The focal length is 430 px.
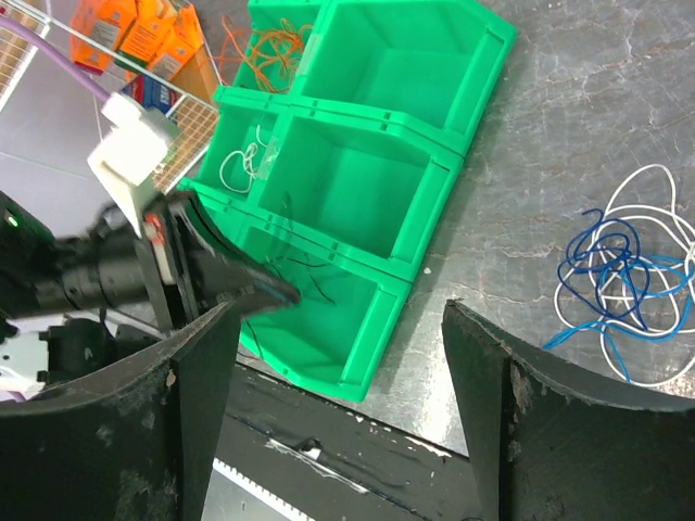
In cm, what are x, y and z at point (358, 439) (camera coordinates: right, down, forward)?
(1.3, 17.4, 41.4)

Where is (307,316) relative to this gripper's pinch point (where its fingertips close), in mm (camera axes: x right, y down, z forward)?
(-40, 43, 324)

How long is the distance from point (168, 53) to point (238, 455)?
609 millimetres

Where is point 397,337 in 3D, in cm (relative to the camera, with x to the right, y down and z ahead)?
(5.1, 7.3, 41.1)

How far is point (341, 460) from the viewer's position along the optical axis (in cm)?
42.0

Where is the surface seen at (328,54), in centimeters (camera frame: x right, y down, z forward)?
(-1.8, -21.5, 43.9)

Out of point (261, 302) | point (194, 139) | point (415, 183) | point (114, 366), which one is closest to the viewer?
point (114, 366)

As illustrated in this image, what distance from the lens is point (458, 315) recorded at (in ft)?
0.436

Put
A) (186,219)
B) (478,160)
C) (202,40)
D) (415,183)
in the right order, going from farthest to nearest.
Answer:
(202,40), (415,183), (478,160), (186,219)

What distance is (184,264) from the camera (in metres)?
0.295

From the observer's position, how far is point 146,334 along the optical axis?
0.643 meters

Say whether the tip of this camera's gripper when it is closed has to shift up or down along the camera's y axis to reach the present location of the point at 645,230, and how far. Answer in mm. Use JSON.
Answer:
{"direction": "up", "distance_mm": 41}

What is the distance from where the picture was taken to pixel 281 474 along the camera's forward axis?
45.6 centimetres

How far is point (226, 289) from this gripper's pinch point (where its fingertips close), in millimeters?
195

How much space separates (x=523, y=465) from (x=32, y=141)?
880mm

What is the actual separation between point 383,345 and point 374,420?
0.268 ft

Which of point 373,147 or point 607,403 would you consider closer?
point 607,403

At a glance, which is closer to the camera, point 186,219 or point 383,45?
point 186,219

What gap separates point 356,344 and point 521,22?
340 mm

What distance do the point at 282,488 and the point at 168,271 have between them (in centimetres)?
29.2

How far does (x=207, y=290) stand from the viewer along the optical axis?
0.320 metres

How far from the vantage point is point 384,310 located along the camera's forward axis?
382 mm

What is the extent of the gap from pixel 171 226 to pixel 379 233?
22.0 cm

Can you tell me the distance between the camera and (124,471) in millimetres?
72

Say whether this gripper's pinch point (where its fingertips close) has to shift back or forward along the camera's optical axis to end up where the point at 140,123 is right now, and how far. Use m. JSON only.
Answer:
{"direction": "forward", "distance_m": 0.105}

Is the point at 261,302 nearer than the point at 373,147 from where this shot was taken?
Yes

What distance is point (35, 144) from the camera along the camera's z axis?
2.344ft
